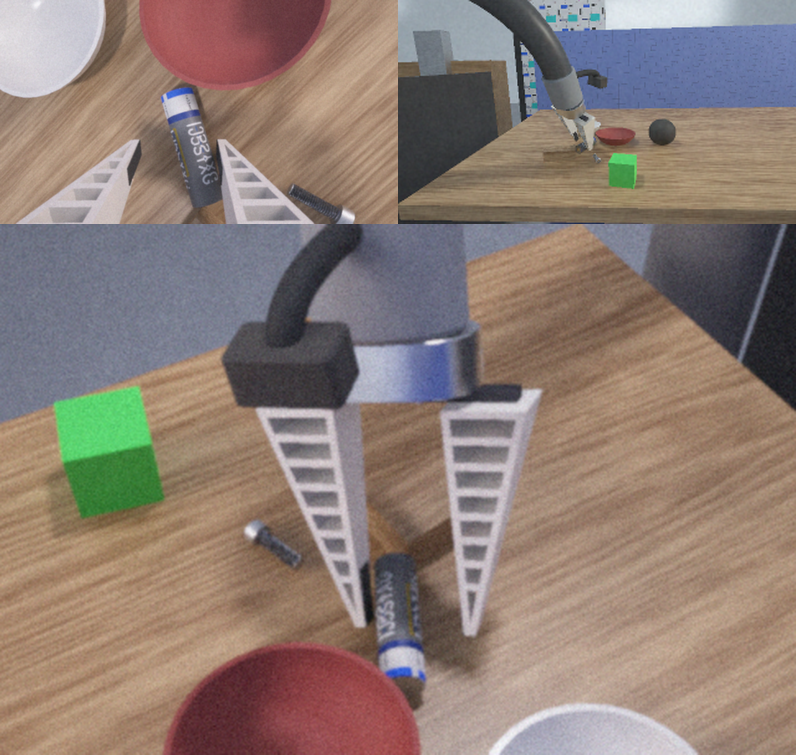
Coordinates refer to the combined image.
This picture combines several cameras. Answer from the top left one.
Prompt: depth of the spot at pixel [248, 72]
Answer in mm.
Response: It's 144 mm away.

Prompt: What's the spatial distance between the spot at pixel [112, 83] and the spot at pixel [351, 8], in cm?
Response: Straight line: 16.5 cm.

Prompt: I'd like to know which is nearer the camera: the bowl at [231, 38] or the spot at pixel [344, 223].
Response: The spot at pixel [344, 223] is closer.

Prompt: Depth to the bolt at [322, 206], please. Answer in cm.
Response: I'd say 13.4 cm.

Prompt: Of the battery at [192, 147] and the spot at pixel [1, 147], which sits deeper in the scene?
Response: The farther one is the spot at pixel [1, 147].

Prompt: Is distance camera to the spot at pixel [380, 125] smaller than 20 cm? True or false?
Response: True.

